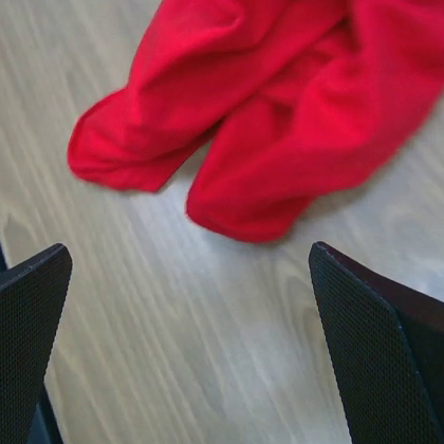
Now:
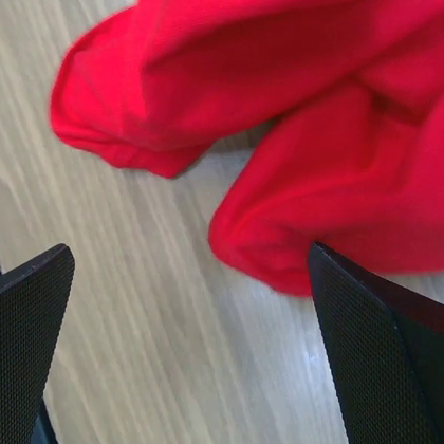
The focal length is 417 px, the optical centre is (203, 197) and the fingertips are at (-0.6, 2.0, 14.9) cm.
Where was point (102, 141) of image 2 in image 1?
[106, 169]
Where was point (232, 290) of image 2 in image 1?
[206, 261]
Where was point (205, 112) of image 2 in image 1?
[175, 117]
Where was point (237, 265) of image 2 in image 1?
[206, 225]
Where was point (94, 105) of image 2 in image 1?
[102, 140]
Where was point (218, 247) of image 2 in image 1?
[192, 215]
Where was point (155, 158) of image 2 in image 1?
[145, 173]
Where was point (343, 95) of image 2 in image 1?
[253, 107]
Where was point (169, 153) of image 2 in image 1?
[155, 163]
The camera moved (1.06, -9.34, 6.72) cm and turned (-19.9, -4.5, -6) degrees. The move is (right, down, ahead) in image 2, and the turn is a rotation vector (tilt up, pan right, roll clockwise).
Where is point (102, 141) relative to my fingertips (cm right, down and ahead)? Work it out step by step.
Same point in image 1: (106, 169)
Lens distortion: small
Corrected for the turn = (106, 169) rotated by (19.9, 4.5, 6) degrees = (145, 6)
Parallax in y = 6 - 141 = -135 px
Pixels from centre = 6 - 197 = -191 px
Depth = (focal length × move down - pixels from centre × move ahead) / parallax = (417 × (-9.34) - (-191) × 6.72) / (-135) = (-3894.78 - (-1283.52)) / (-135) = -2611.26 / (-135) = 19.3 cm
Right of the camera = (x - centre x) × depth / focal length = (102 - 203) × 19.3 / 417 = -4.7 cm
Down from the camera = (y - centre y) × depth / focal length = (141 - 197) × 19.3 / 417 = -2.6 cm
Offset = (right, down, depth) - fingertips = (-4.7, -2.6, 19.3) - (-0.6, 2.0, 14.9) = (-4.1, -4.6, 4.4) cm
Would the fingertips close on that exact spot? no
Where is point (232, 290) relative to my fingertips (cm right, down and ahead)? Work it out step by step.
Same point in image 1: (206, 261)
Lens distortion: small
Corrected for the turn = (206, 261) rotated by (19.9, 4.5, 6) degrees = (240, 117)
Parallax in y = 117 - 290 = -173 px
Pixels from centre = 117 - 197 = -80 px
Depth = (focal length × move down - pixels from centre × move ahead) / parallax = (417 × (-9.34) - (-80) × 6.72) / (-173) = (-3894.78 - (-537.6)) / (-173) = -3357.18 / (-173) = 19.4 cm
Right of the camera = (x - centre x) × depth / focal length = (232 - 203) × 19.4 / 417 = 1.3 cm
Down from the camera = (y - centre y) × depth / focal length = (290 - 197) × 19.4 / 417 = 4.3 cm
Offset = (right, down, depth) - fingertips = (1.3, 4.3, 19.4) - (-0.6, 2.0, 14.9) = (1.9, 2.3, 4.5) cm
Would the fingertips close on that exact spot? no
